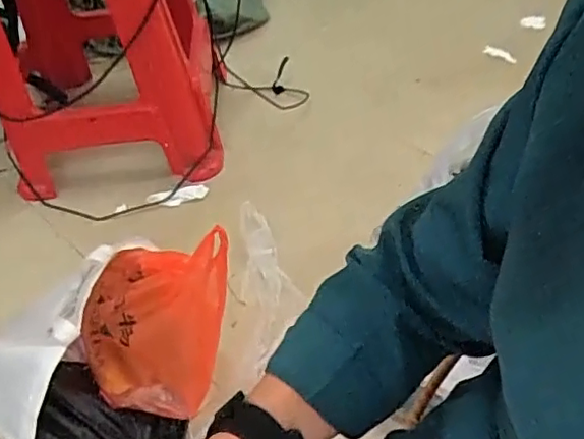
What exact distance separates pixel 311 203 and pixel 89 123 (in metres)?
0.46

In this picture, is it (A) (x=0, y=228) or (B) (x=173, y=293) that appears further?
(A) (x=0, y=228)

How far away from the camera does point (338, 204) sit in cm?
129.2

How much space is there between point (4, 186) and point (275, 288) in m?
0.65

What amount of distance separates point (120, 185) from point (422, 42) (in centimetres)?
69.7

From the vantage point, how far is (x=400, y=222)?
386mm

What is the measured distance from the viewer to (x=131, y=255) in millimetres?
799

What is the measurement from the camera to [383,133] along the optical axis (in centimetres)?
132.3

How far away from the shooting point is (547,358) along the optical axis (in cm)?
25.8

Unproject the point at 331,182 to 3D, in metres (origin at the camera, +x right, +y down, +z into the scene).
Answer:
(0.081, -0.076, 1.287)

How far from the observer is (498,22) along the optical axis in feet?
4.53

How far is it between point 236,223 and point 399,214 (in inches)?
32.09

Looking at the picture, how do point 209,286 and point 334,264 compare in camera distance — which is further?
point 334,264

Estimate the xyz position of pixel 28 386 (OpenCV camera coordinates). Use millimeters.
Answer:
(-325, 206, 766)

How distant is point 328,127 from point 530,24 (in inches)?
21.69

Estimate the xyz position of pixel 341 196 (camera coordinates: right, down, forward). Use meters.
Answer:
(0.103, -0.049, 1.294)

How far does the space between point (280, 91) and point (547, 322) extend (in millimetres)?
1106

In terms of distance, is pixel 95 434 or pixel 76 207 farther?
pixel 76 207

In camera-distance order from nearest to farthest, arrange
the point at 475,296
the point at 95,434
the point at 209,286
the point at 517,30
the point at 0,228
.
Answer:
the point at 475,296 < the point at 209,286 < the point at 95,434 < the point at 0,228 < the point at 517,30

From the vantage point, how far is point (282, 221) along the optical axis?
49.06 inches

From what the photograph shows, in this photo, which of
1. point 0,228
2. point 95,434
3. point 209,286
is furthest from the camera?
point 0,228

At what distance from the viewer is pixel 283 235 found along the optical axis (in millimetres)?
1251

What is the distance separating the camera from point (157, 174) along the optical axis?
126.0cm
